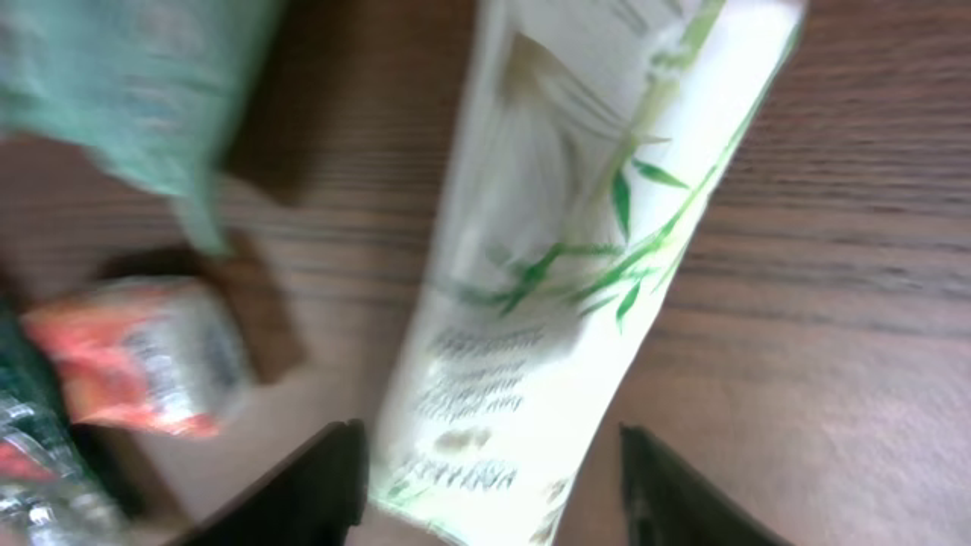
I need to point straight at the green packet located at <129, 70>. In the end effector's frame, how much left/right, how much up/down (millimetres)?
left 78 mm, up 67 mm
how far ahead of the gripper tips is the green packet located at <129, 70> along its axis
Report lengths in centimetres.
around 4.4 cm
